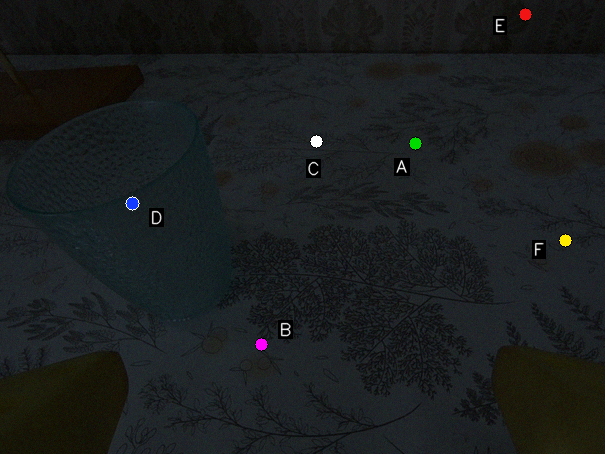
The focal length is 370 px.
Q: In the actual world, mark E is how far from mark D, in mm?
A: 400 millimeters
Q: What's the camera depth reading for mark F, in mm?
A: 210 millimeters
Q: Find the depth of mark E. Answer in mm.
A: 349 millimeters
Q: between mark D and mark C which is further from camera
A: mark C
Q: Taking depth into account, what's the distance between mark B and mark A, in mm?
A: 192 millimeters
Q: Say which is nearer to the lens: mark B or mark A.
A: mark B
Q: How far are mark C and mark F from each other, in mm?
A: 187 millimeters
